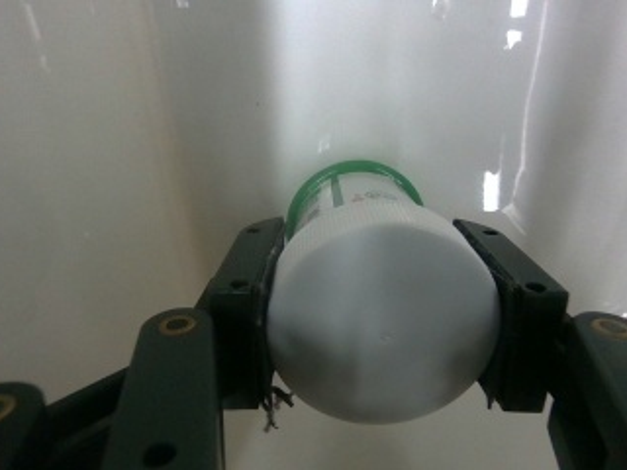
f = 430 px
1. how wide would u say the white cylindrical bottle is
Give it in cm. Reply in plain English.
For the white cylindrical bottle, the width is 4.1 cm.
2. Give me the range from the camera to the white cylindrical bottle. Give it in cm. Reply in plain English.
Relative to the camera, the white cylindrical bottle sits at a depth of 7.4 cm.
